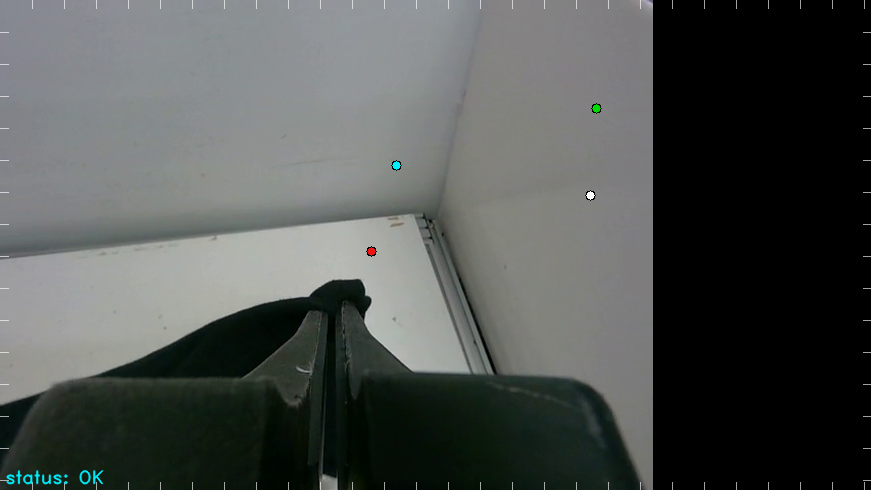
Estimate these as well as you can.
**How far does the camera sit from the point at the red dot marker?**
approximately 856 millimetres

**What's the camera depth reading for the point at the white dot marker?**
approximately 461 millimetres

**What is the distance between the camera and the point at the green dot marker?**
approximately 432 millimetres

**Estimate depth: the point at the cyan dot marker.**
approximately 854 millimetres

